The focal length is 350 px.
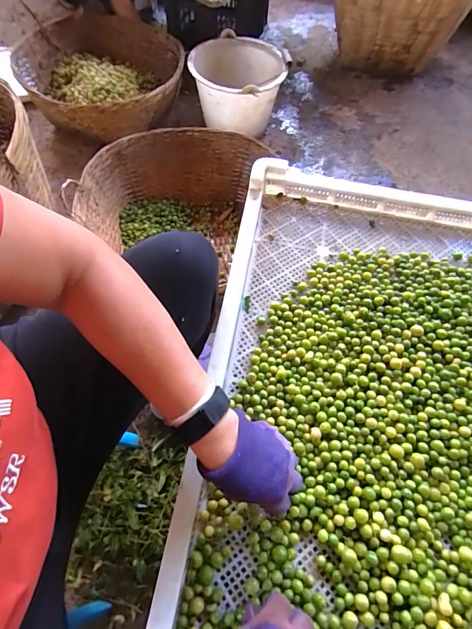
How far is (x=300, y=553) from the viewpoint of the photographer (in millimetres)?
411

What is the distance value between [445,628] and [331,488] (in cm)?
17.2

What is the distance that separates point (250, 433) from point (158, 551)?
455 millimetres

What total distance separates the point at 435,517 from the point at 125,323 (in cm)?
44.3

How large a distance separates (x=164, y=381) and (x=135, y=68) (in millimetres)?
1353

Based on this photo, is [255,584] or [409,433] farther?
[409,433]

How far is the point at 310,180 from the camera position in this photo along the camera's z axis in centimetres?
63.9

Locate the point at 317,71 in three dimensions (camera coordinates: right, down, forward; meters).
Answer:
(0.353, -1.041, 1.494)

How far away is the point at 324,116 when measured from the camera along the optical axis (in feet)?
4.299

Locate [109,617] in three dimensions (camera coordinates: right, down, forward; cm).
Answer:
(-22.5, 54.2, 61.6)

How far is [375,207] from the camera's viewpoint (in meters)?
0.652

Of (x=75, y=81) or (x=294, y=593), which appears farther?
(x=75, y=81)

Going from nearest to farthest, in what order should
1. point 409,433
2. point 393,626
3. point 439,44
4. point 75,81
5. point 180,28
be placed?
point 393,626 < point 409,433 < point 75,81 < point 439,44 < point 180,28

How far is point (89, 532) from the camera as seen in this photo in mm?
664

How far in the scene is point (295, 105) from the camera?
133.1 centimetres

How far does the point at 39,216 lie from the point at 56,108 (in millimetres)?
971

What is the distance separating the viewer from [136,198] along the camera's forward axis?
3.367 feet

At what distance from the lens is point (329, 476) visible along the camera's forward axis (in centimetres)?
43.7

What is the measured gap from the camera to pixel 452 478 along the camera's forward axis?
0.448 meters

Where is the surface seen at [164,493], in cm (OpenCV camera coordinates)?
(-14.0, 35.8, 68.8)

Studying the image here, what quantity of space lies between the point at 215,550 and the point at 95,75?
1.355 m

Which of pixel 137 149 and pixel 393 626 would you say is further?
pixel 137 149

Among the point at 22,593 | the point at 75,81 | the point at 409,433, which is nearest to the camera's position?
the point at 22,593
